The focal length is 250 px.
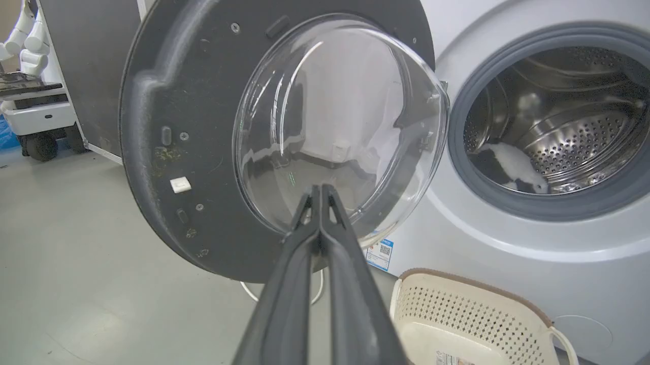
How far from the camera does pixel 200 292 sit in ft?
2.260

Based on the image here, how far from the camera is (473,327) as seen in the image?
22.34 inches

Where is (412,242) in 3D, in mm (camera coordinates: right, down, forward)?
(225, 166, 631)

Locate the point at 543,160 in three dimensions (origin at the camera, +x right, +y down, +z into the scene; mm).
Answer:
(633, -47, 694)

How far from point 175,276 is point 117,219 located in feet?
1.597

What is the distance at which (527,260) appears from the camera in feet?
1.620

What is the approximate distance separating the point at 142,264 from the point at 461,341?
3.035 feet

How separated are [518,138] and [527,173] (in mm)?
170

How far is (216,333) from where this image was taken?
1.931ft

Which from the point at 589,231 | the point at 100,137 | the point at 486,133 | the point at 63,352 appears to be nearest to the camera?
the point at 589,231

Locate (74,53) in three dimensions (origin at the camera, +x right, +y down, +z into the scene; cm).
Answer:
(-107.1, -53.3, 100.0)

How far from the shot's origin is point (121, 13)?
2.438 ft

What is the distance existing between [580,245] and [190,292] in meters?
0.915

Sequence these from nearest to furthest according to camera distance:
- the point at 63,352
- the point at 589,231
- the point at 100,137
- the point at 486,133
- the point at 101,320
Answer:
the point at 589,231, the point at 63,352, the point at 101,320, the point at 486,133, the point at 100,137

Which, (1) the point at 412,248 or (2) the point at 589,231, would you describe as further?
(1) the point at 412,248

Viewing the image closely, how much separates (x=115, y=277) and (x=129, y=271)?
3.8 centimetres

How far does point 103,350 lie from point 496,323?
0.894 m

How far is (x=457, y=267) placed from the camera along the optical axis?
0.587 meters

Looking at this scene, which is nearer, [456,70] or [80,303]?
[456,70]

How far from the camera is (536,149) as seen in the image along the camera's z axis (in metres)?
0.714

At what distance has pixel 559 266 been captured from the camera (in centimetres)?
46.3

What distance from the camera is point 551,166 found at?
67.4cm

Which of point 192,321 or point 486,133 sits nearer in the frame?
point 192,321
